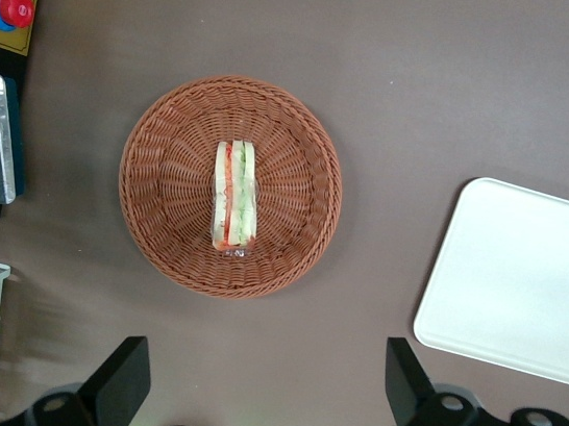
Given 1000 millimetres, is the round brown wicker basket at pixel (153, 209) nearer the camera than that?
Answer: yes
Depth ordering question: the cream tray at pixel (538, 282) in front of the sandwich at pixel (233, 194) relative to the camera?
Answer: no
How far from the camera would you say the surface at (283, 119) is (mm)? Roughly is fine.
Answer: 532
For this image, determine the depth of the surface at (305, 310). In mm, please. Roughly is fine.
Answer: 611
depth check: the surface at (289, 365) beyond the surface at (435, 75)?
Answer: yes
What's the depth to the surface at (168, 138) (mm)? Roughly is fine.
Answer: 559
